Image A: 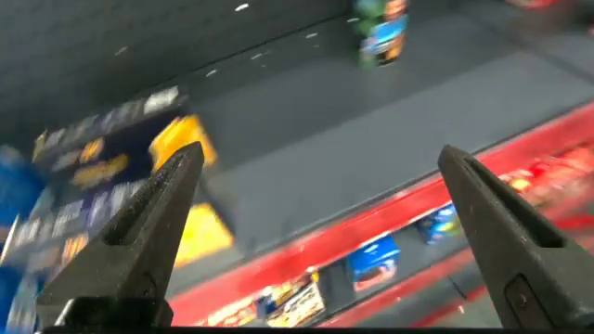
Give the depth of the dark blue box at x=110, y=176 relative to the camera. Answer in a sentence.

The camera depth at the dark blue box at x=110, y=176 is 0.324 m.

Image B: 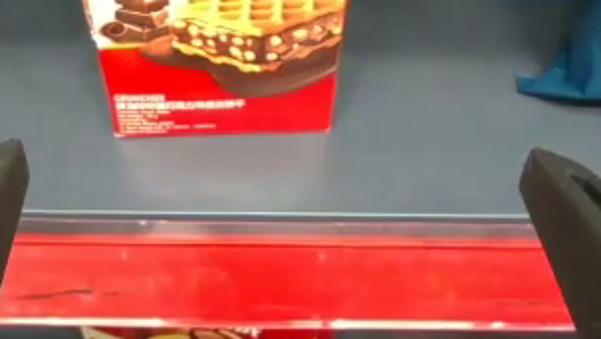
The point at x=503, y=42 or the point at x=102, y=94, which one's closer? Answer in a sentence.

Between the point at x=102, y=94 and the point at x=503, y=42, the one that comes first in depth is the point at x=102, y=94.

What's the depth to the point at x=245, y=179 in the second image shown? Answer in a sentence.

From the look of it, the point at x=245, y=179 in the second image shown is 0.262 m from the camera.

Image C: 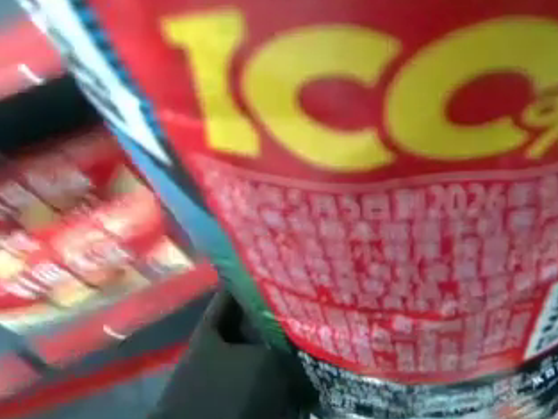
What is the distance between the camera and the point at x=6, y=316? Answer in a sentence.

The distance from the camera to the point at x=6, y=316 is 0.756 m.

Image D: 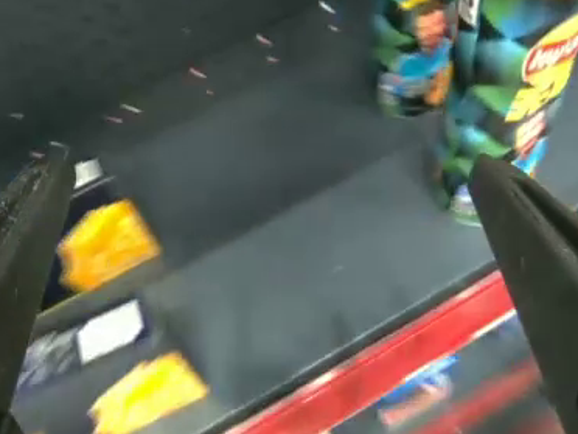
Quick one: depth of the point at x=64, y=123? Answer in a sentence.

The distance between the lens and the point at x=64, y=123 is 0.388 m.

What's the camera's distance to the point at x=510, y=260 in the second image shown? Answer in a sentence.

The point at x=510, y=260 in the second image shown sits 0.256 m from the camera.

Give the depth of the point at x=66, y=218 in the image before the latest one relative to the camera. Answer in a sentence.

The point at x=66, y=218 in the image before the latest one has a depth from the camera of 0.725 m.

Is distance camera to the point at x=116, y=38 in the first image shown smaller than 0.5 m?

yes

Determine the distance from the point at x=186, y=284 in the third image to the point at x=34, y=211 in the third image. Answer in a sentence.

The point at x=34, y=211 in the third image lies at a distance from the point at x=186, y=284 in the third image of about 0.193 m.

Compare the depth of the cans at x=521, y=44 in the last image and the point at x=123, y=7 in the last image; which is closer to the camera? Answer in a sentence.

For the cans at x=521, y=44 in the last image versus the point at x=123, y=7 in the last image, closer to the camera is the cans at x=521, y=44 in the last image.

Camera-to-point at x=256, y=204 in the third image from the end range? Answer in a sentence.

The point at x=256, y=204 in the third image from the end appears at a camera distance of 0.254 m.

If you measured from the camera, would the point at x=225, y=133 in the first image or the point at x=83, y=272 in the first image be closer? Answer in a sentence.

Of the point at x=225, y=133 in the first image and the point at x=83, y=272 in the first image, the shallower in depth is the point at x=83, y=272 in the first image.

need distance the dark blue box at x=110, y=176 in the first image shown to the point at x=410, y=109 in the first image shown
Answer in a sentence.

The distance of the dark blue box at x=110, y=176 in the first image shown from the point at x=410, y=109 in the first image shown is about 0.356 m.

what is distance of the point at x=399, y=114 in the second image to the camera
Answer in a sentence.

Measured from the camera, the point at x=399, y=114 in the second image is 0.296 m away.

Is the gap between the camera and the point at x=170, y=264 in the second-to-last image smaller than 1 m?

yes

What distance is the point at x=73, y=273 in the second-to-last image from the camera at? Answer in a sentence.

The distance between the lens and the point at x=73, y=273 in the second-to-last image is 0.735 m.

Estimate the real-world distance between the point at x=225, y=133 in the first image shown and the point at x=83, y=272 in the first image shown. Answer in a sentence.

distance from the point at x=225, y=133 in the first image shown to the point at x=83, y=272 in the first image shown is roughly 0.340 m

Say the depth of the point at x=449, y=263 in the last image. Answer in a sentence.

The distance between the lens and the point at x=449, y=263 in the last image is 0.366 m.

